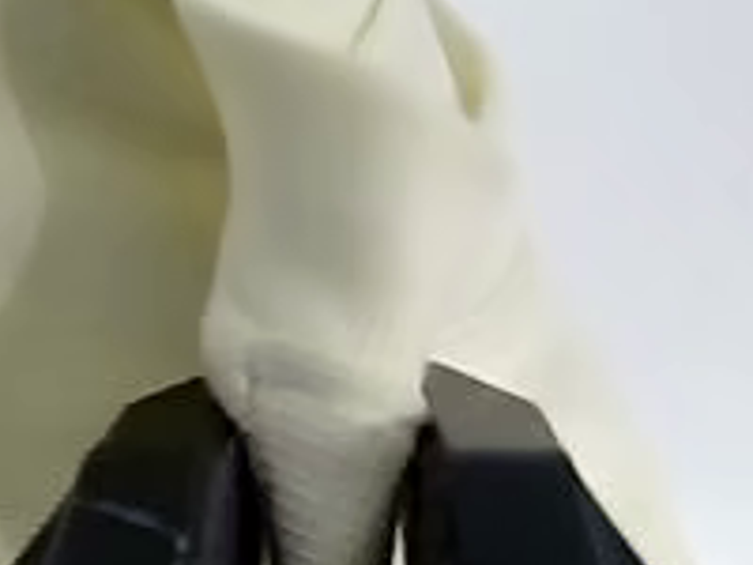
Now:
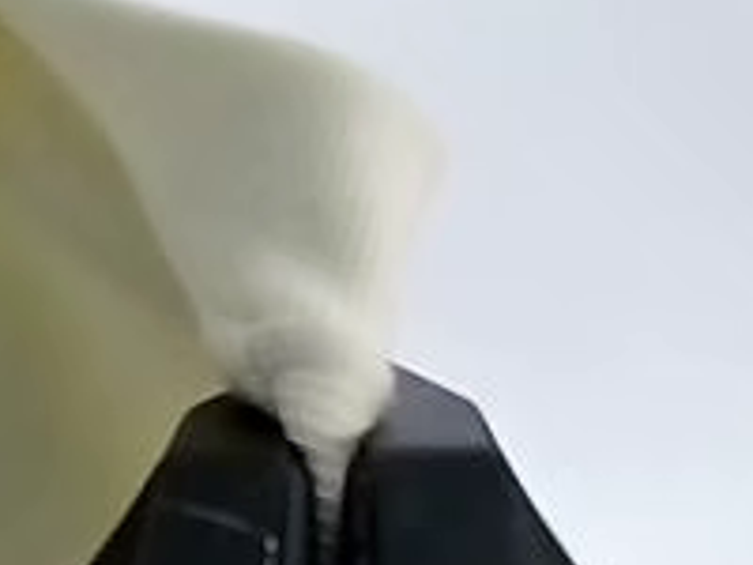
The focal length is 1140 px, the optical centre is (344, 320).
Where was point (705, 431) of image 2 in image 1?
out of view
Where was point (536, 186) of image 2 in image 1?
out of view
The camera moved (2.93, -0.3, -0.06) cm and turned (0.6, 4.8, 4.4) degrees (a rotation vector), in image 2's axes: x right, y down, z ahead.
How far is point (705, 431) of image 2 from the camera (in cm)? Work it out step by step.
Same point in image 1: out of view, so can't triangulate
Estimated depth ≈ 29.7 cm
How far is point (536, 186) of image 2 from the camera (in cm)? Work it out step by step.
Same point in image 1: out of view, so can't triangulate
Estimated depth ≈ 27.9 cm
